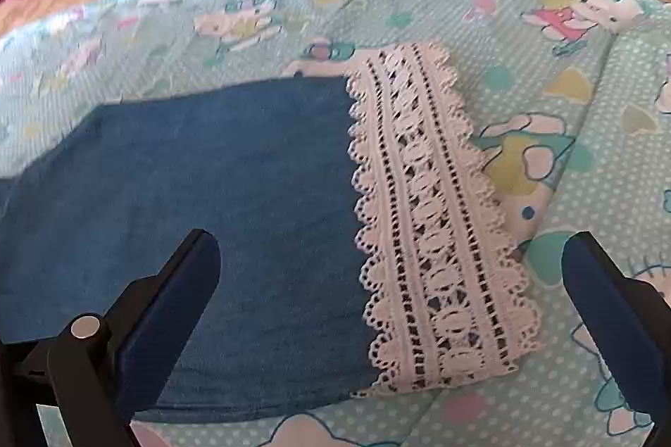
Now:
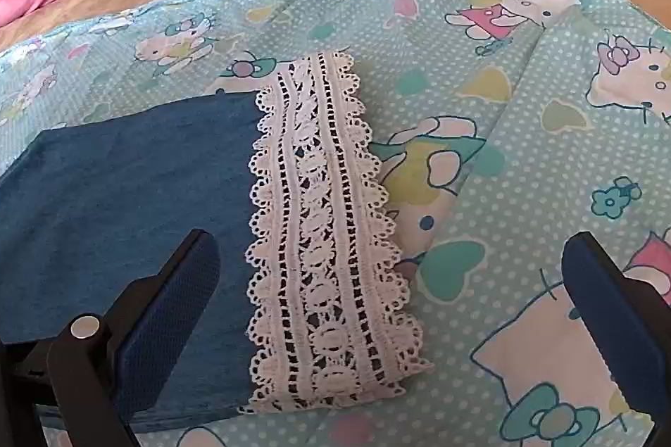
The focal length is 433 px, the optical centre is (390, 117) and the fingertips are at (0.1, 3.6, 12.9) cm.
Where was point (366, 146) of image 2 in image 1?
[468, 138]
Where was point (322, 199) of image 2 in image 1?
[433, 188]
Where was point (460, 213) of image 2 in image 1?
[561, 205]
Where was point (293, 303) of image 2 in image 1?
[413, 288]
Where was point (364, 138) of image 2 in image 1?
[466, 130]
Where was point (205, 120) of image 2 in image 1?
[289, 103]
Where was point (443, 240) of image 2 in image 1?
[547, 229]
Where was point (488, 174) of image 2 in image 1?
[581, 169]
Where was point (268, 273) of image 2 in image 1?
[382, 259]
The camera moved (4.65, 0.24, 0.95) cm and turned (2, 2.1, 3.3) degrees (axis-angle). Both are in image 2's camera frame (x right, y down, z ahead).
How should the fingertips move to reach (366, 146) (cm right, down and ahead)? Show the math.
In image 1: (468, 138)
Lens distortion: small
Without the rotation = (468, 138) rotated by (-2, -2.1, -3.3) degrees = (453, 149)
Parallax in x = 453 - 366 = 87 px
Pixels from centre = 453 - 390 = 63 px
Depth = (focal length * move right - pixels from centre * move ahead) / parallax = (433 * 4.65 - 63 * 0.95) / 87 = (2013.45 - 59.85) / 87 = 1953.6 / 87 = 22.5 cm
Right of the camera = (x - centre x) * depth / focal length = (366 - 390) * 22.5 / 433 = -1.2 cm
Down from the camera = (y - centre y) * depth / focal length = (146 - 117) * 22.5 / 433 = 1.5 cm
Offset = (right, down, depth) - fingertips = (-1.2, 1.5, 22.5) - (0.1, 3.6, 12.9) = (-1.3, -2.1, 9.6) cm
Between the fingers? no
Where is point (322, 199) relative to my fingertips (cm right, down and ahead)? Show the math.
In image 1: (433, 188)
Lens distortion: small
Without the rotation = (433, 188) rotated by (-2, -2.1, -3.3) degrees = (422, 201)
Parallax in x = 422 - 322 = 100 px
Pixels from centre = 422 - 390 = 32 px
Depth = (focal length * move right - pixels from centre * move ahead) / parallax = (433 * 4.65 - 32 * 0.95) / 100 = (2013.45 - 30.4) / 100 = 1983.05 / 100 = 19.8 cm
Right of the camera ≈ -3.2 cm
Down from the camera ≈ 3.9 cm
Offset = (right, down, depth) - fingertips = (-3.2, 3.9, 19.8) - (0.1, 3.6, 12.9) = (-3.3, 0.3, 6.9) cm
Between the fingers? no
